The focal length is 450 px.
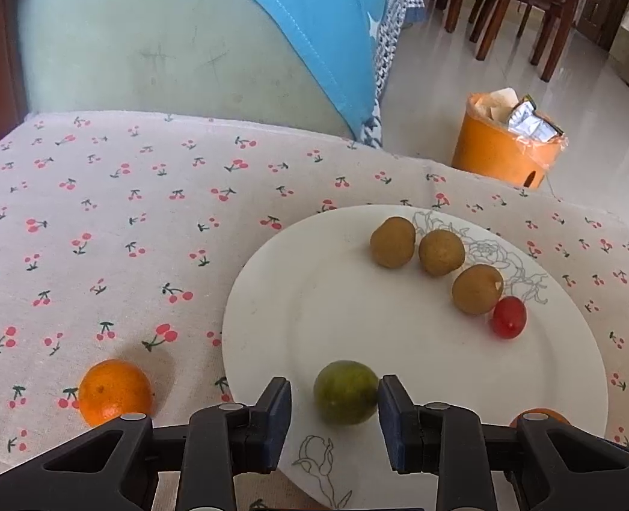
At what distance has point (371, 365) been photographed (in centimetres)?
20.8

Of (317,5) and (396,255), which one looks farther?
(317,5)

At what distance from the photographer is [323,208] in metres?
0.301

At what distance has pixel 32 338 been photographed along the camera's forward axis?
193 millimetres

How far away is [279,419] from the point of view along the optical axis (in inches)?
4.70

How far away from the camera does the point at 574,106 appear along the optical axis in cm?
172.7

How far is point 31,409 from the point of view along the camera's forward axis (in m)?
0.166

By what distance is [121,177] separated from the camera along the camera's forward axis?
29.7cm

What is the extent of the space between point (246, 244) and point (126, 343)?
9.5 centimetres

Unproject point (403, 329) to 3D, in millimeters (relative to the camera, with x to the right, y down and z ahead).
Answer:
(46, 38, 227)

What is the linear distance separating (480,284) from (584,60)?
11.368 ft

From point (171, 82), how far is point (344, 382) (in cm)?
29.2

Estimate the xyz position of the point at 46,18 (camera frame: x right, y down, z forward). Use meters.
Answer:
(-0.237, -0.210, 0.303)

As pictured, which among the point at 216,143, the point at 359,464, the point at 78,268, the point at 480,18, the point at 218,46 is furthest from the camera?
the point at 480,18

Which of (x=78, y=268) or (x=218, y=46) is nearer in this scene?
(x=78, y=268)

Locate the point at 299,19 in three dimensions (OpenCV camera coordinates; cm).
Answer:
(-1.2, -16.8, 28.8)

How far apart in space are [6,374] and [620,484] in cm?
23.5

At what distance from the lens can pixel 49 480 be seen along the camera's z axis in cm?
6.2

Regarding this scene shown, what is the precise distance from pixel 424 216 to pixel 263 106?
0.156 meters

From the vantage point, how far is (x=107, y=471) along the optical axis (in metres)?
0.068

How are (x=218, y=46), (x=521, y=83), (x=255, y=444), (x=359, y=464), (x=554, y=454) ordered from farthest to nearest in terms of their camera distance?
(x=521, y=83) > (x=218, y=46) > (x=359, y=464) > (x=255, y=444) > (x=554, y=454)

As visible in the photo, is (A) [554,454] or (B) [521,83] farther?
(B) [521,83]

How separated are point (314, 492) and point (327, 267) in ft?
0.419
